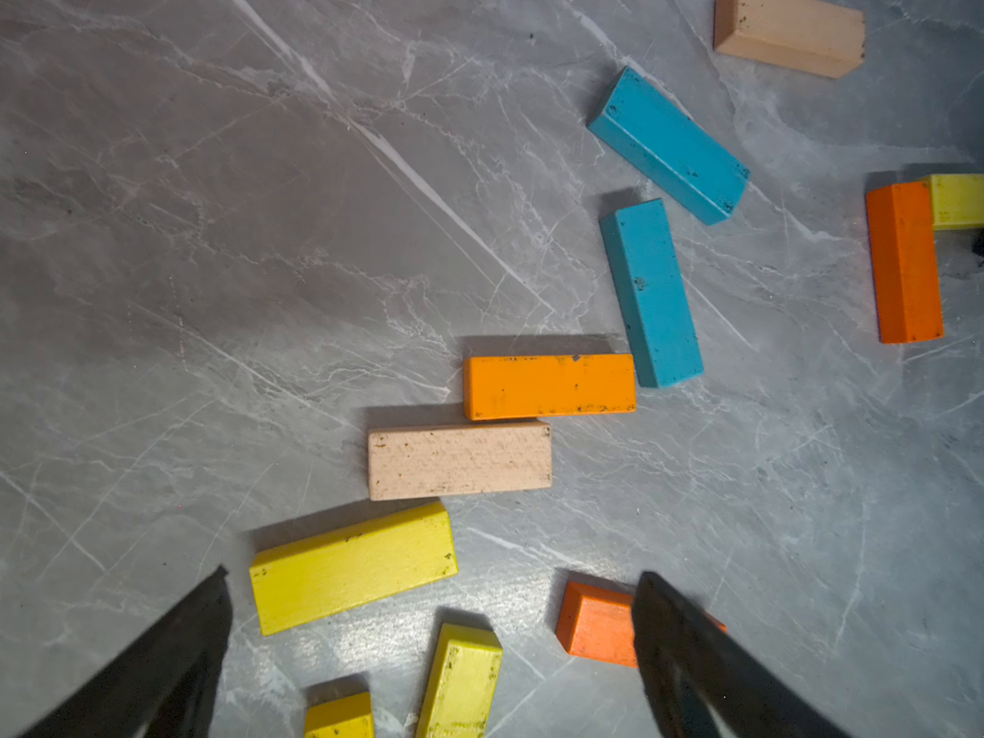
fingertip-to-yellow plank at x=347, y=713 distance: 13.8 cm
planar fingertip move to the orange block at x=897, y=206: 27.5 cm to the right, 5.5 cm up
L/R of the yellow block at x=339, y=570 w.r.t. gripper: left
fingers to the orange block at x=897, y=206 forward along the gripper's pointing direction: 19.6 cm
gripper advance needed to reach the yellow block at x=339, y=570: 6.1 cm
